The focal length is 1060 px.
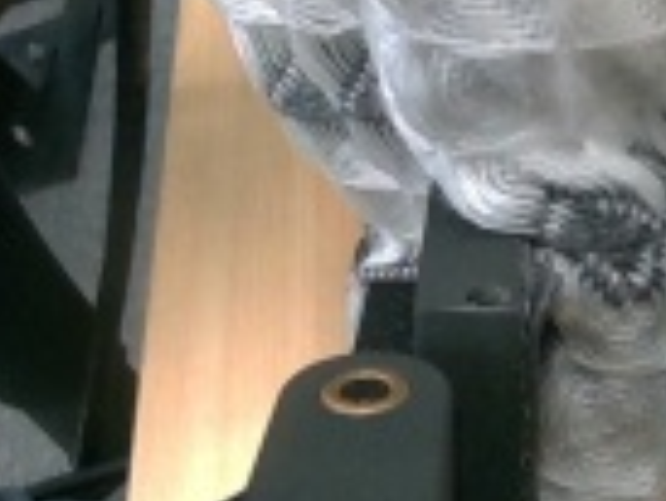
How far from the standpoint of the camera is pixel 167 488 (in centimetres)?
29.6

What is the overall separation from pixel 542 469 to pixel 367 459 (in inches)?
1.17

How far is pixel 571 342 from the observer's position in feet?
0.287

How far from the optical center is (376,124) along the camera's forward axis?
9.5 centimetres

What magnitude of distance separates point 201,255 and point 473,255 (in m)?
0.252

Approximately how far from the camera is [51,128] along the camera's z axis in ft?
4.750

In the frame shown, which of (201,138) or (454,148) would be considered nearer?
(454,148)

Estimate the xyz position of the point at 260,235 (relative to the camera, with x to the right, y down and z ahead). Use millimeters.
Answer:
(-20, -5, 325)

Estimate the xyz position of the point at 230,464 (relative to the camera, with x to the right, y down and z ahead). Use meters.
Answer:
(-0.025, 0.056, 0.291)

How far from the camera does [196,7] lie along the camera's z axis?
15.44 inches

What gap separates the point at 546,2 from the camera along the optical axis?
0.244 feet

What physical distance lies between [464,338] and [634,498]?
25 mm

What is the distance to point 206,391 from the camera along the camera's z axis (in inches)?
12.03

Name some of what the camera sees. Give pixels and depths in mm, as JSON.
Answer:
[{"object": "bunched cloth", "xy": [658, 2], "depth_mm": 75}]

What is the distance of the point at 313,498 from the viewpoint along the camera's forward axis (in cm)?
6.3

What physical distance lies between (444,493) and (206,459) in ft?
0.782
